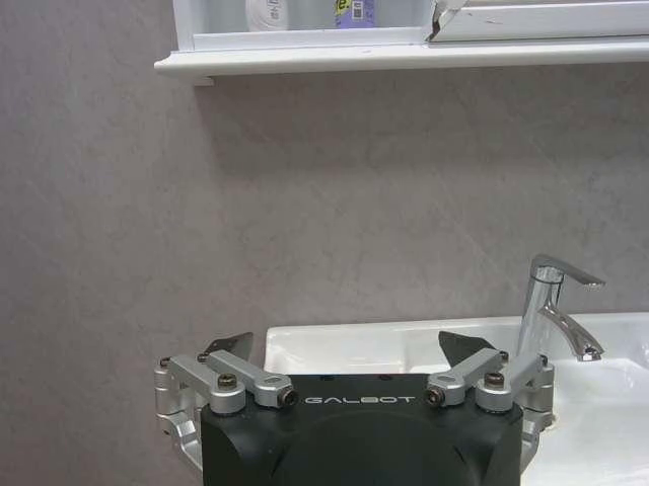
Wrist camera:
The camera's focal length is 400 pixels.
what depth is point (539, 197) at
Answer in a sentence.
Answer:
Point (539, 197) sits about 592 mm away.
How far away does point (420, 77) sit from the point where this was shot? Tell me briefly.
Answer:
Estimated at 540 mm.
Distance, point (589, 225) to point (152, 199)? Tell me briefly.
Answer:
Best guess: 657 mm.
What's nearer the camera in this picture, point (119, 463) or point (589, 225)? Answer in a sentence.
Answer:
Point (589, 225) is nearer.
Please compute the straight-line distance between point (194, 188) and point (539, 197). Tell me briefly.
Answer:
Straight line: 510 mm.
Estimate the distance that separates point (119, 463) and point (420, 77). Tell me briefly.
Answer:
About 825 mm.
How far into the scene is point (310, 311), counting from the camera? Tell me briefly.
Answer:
Around 638 mm.
